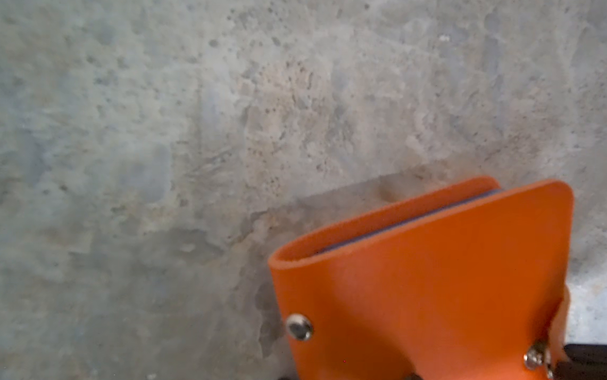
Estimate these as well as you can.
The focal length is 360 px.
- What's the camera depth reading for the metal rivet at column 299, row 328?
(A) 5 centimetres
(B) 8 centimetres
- B
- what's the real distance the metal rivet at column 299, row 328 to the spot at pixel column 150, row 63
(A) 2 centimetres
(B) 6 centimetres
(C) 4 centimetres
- B
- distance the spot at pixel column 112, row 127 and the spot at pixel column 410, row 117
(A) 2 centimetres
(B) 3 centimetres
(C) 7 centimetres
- C
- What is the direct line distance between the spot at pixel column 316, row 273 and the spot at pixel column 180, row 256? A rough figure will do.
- 3 centimetres
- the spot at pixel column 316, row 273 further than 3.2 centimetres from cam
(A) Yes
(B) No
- A
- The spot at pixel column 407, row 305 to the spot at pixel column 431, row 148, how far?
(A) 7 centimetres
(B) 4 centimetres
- B
